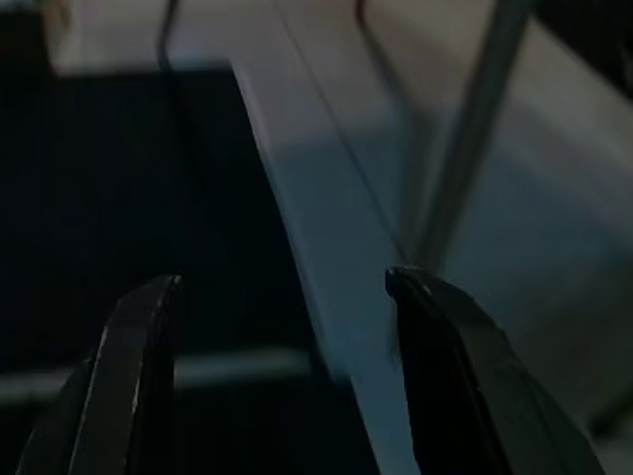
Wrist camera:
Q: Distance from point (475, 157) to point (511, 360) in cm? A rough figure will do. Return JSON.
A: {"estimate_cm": 85}
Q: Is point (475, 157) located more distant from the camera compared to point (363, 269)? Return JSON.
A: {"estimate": false}
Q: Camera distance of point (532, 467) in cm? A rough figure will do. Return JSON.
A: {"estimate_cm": 7}
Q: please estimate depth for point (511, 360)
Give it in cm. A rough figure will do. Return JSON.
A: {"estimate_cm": 9}
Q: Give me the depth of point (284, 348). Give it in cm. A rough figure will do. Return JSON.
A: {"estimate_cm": 108}
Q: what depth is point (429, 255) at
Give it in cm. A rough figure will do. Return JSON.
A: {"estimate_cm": 98}
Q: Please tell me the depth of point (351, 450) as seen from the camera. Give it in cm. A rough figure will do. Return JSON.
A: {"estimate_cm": 98}
